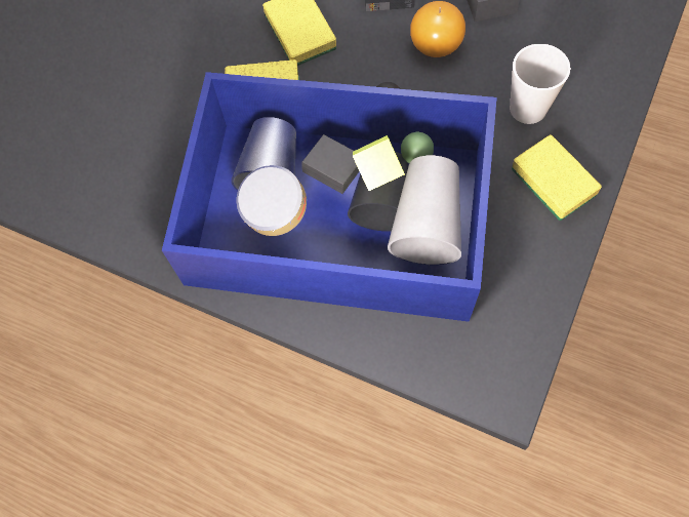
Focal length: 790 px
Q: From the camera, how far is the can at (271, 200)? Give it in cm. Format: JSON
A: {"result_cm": 98.0}
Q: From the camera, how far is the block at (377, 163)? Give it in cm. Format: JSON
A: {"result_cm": 96.6}
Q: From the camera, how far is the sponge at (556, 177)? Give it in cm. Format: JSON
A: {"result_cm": 107.0}
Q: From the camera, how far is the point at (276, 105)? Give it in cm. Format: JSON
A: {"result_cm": 108.0}
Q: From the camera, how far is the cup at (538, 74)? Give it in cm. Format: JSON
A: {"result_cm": 111.3}
